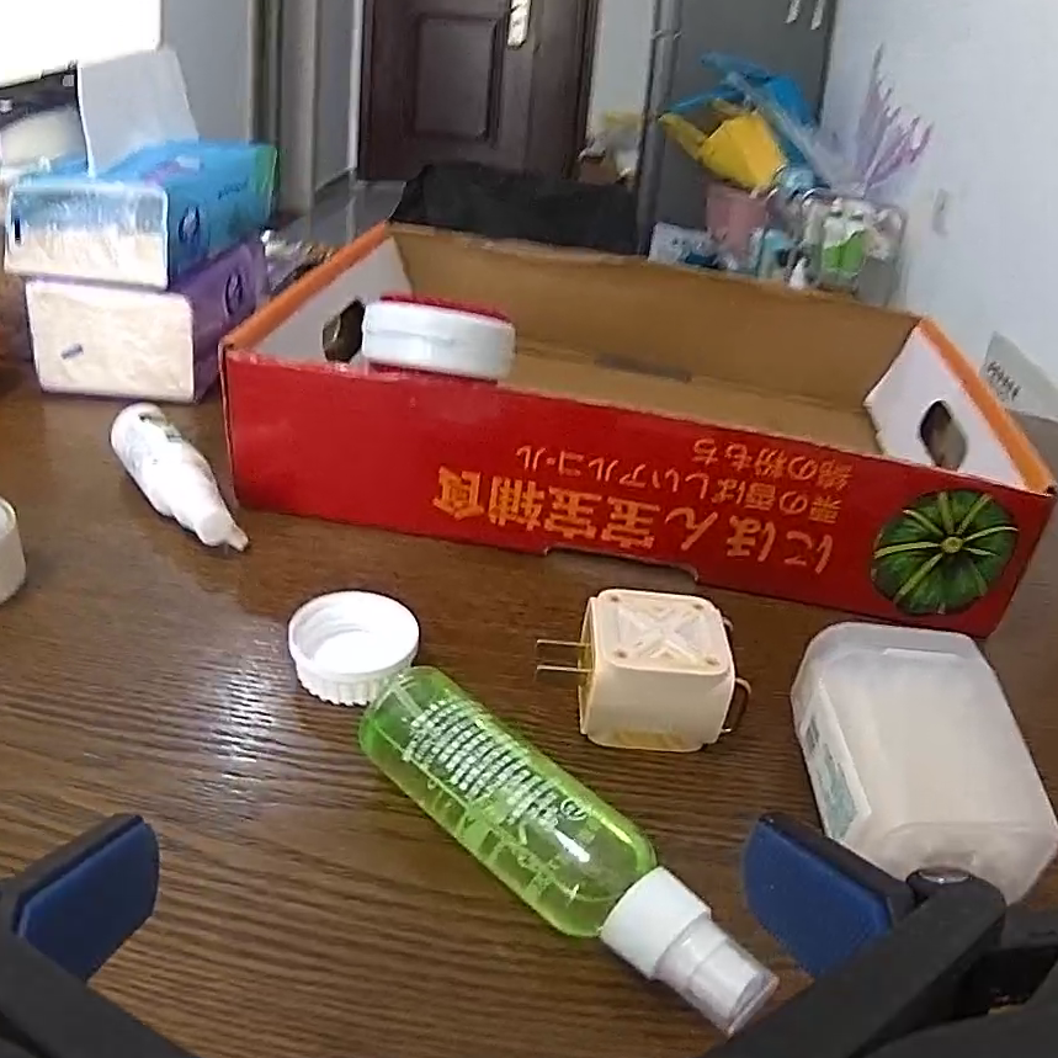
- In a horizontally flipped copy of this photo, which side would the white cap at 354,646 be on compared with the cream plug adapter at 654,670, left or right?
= right
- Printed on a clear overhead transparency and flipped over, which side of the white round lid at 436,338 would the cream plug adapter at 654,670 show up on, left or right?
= left
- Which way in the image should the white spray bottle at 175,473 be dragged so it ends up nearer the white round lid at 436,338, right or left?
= right
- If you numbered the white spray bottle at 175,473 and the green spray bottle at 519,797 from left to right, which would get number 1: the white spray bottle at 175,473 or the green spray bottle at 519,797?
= the white spray bottle
